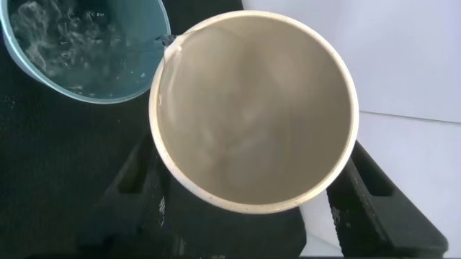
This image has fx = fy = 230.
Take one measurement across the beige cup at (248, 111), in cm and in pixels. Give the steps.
Physical size ~ 7.0 cm
Endpoints: (149, 103), (357, 121)
Size in the image = sqrt((357 - 149)**2 + (121 - 103)**2) = 209 px
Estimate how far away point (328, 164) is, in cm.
8.1
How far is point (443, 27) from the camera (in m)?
0.225
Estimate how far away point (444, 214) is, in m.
0.329
